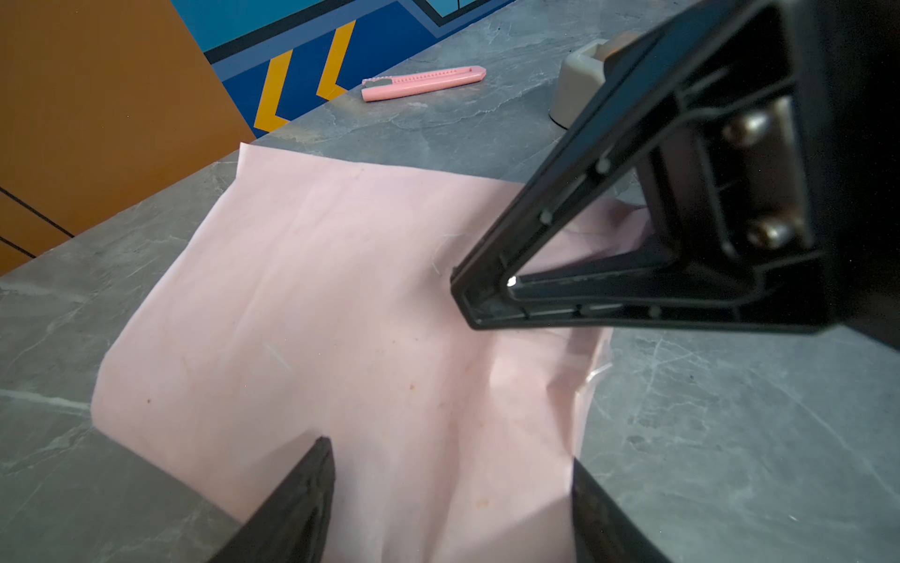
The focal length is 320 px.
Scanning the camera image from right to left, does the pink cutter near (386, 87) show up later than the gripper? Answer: yes
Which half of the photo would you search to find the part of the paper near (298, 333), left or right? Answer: left
